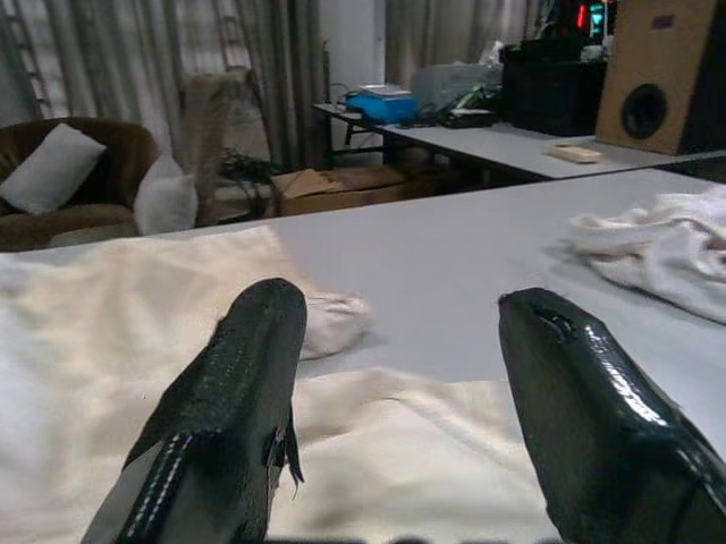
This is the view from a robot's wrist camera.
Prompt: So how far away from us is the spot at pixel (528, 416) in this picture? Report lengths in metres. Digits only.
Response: 0.089

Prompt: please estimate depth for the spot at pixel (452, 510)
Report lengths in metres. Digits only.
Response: 0.178

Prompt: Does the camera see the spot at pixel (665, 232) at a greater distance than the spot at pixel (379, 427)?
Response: yes

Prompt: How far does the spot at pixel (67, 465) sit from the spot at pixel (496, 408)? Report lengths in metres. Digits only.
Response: 0.214

